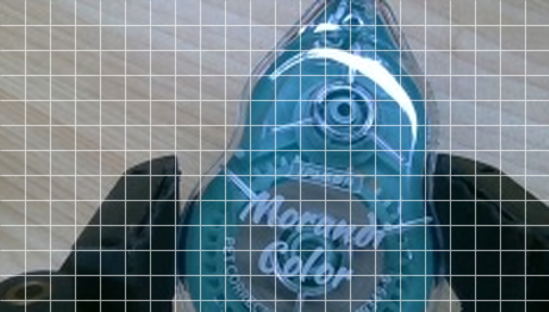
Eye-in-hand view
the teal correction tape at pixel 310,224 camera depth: 0.083 m
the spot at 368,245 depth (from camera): 0.084 m
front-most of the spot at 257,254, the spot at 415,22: the spot at 257,254
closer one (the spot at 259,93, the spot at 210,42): the spot at 259,93
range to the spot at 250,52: 0.162 m
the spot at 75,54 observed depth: 0.163 m
